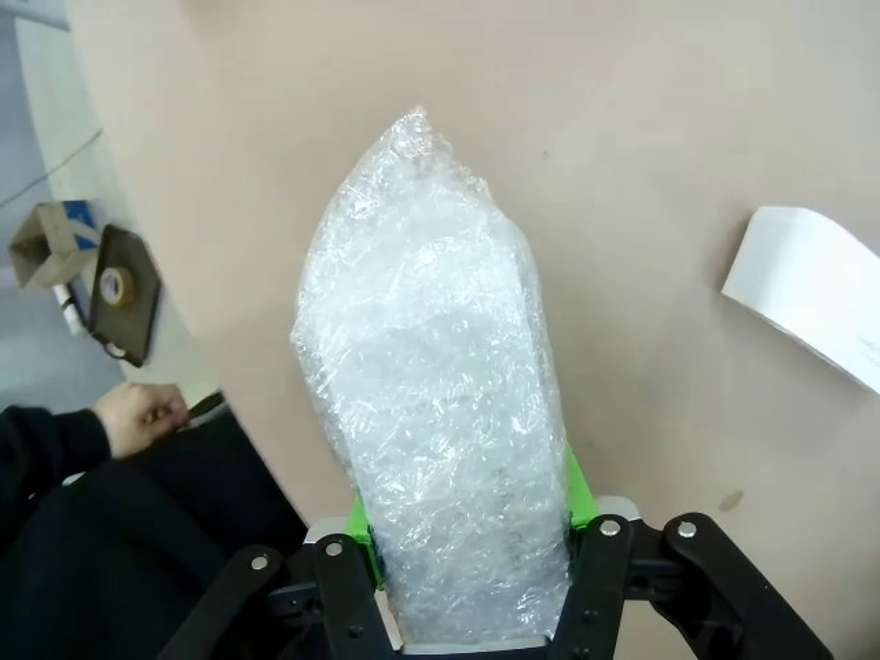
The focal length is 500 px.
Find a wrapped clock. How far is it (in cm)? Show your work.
Location: (442, 411)
Endpoints: (314, 403), (551, 361)
Apparent size = sqrt((551 - 314)^2 + (403 - 361)^2) = 241 px
True size: about 5.3 cm
Distance = focal length * true size / apparent size = 500 * 5.3 / 241 = 11.0 cm
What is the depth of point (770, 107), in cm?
19.5
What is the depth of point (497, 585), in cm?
11.3
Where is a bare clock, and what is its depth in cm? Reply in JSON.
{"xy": [811, 297], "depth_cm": 15.2}
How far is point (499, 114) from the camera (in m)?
0.22
